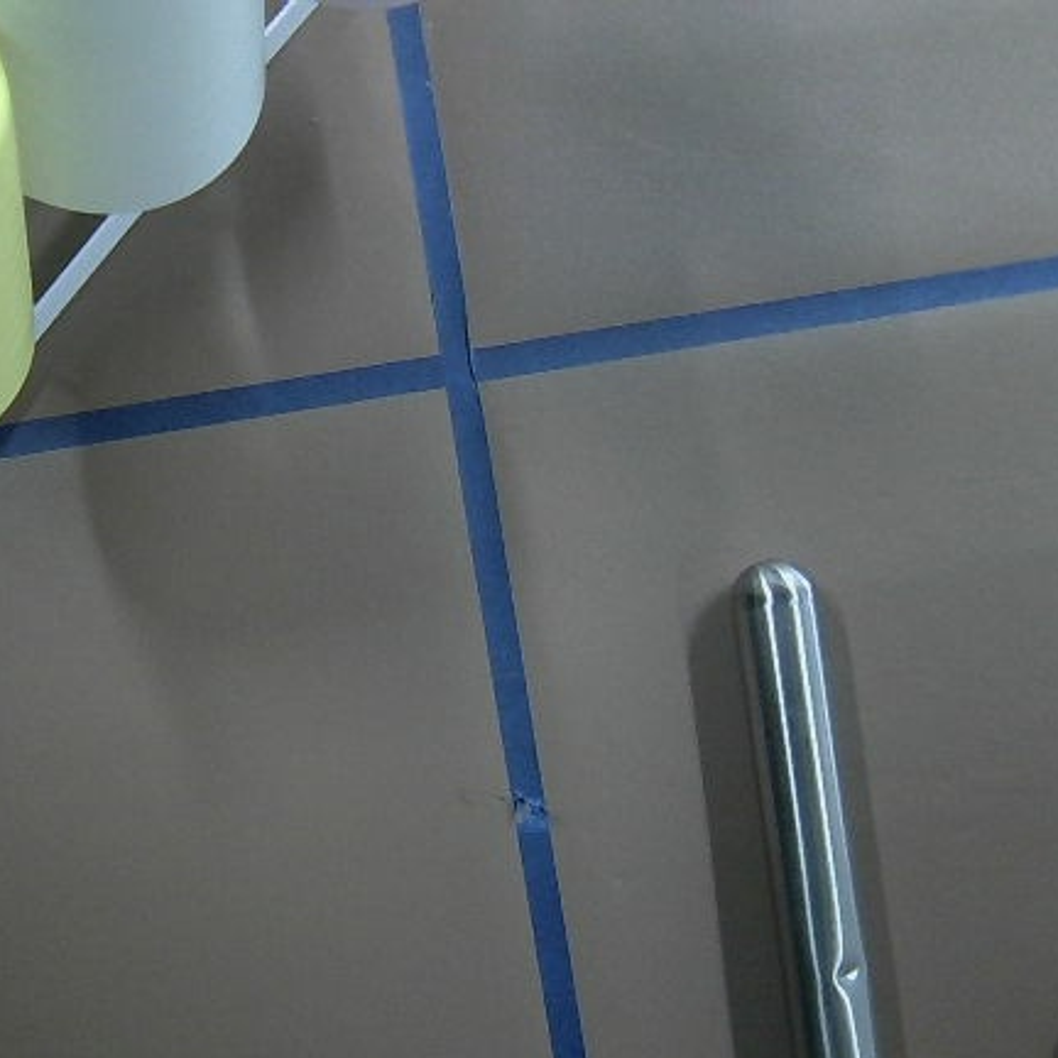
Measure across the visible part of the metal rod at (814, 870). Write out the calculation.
Actual span ~ 2.2 cm
Endpoints: (774, 876), (854, 866)
Span in the image = sqrt((854 - 774)**2 + (876 - 866)**2) = 81 px
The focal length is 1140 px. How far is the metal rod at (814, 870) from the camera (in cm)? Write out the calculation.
Depth = focal length * actual span / span in the image = 1140 * 2.2 / 81 = 31.0 cm
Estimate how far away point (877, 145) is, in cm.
33.7
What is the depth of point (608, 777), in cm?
34.0
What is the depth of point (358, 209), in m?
0.34
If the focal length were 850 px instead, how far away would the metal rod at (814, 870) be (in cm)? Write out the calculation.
Depth = focal length * actual span / span in the image = 850 * 2.2 / 81 = 23.1 cm
